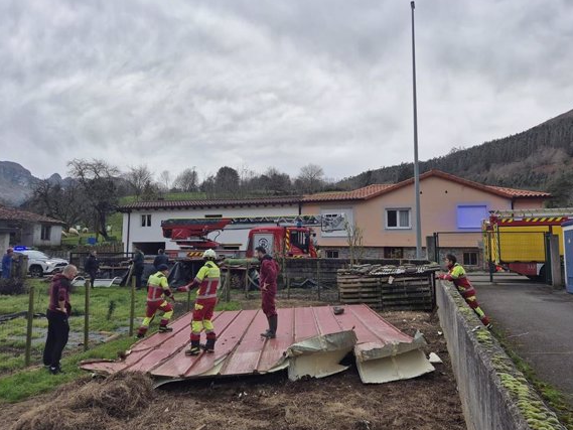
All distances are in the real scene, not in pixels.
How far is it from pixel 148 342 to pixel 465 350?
5.89 metres

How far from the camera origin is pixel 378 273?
42.2 feet

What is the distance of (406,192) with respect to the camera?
29762mm

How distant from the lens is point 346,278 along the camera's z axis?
1320 cm

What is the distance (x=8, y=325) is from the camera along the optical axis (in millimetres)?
11387

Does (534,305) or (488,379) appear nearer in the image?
(488,379)

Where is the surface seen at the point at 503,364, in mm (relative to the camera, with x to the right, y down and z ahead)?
(1644, 1132, 3506)

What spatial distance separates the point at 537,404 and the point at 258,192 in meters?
48.7

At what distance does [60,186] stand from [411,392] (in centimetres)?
6180

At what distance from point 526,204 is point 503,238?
42.5 ft

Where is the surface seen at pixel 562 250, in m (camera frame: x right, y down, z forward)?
(9.69, 1.24, 16.23)

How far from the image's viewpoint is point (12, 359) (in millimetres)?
8238

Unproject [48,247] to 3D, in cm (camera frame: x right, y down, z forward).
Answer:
(-2127, 289, 4100)

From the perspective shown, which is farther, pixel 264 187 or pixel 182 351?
pixel 264 187

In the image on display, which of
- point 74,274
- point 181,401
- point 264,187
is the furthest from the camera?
point 264,187

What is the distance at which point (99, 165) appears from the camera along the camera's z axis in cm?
5383

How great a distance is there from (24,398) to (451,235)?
26.5 m

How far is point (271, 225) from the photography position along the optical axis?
19.9m

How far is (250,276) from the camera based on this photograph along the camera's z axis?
57.2 feet

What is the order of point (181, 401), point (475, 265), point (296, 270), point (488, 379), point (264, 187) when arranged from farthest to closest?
point (264, 187) → point (475, 265) → point (296, 270) → point (181, 401) → point (488, 379)

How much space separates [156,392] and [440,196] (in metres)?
26.0

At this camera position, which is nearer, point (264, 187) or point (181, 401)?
point (181, 401)

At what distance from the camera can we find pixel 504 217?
17376mm
